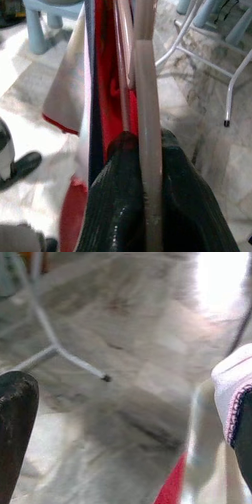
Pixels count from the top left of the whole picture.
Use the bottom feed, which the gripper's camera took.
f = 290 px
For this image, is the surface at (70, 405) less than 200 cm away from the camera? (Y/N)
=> Y
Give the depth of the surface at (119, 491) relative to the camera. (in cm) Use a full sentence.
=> The distance between the lens and the surface at (119, 491) is 85.2 cm.
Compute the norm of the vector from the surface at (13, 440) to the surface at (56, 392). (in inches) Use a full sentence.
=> As the crow flies, the surface at (13, 440) to the surface at (56, 392) is 40.3 in.
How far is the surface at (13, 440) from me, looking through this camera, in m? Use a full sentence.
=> Measured from the camera, the surface at (13, 440) is 0.077 m away.
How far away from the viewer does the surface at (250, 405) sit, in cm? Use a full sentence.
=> The camera sees the surface at (250, 405) at a depth of 8.4 cm.
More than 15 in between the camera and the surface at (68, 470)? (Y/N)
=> Y
